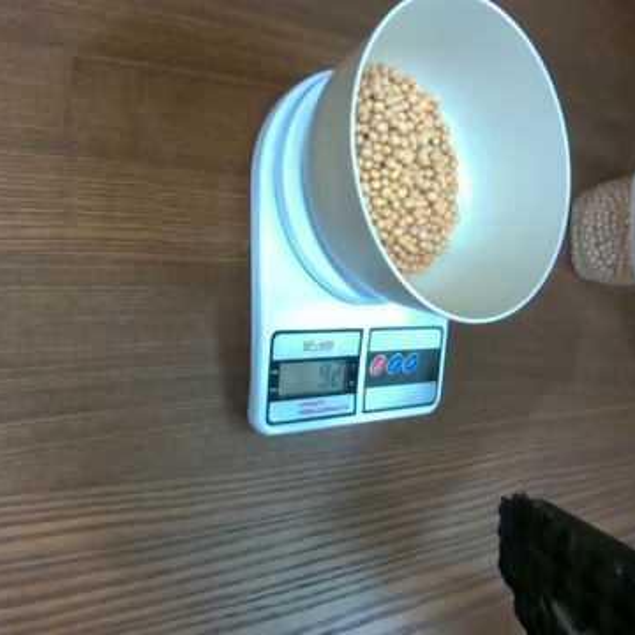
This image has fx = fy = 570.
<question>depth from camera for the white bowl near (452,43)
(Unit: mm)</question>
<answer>About 316 mm.</answer>
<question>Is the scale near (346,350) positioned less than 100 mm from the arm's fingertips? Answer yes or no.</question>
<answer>No.</answer>
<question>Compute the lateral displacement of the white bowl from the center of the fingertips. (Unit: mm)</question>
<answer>Right by 113 mm.</answer>
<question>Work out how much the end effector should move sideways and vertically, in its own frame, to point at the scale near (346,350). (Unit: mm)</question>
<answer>Right by 60 mm, down by 99 mm.</answer>
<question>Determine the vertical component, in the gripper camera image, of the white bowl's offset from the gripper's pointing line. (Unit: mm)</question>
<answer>Up by 71 mm.</answer>
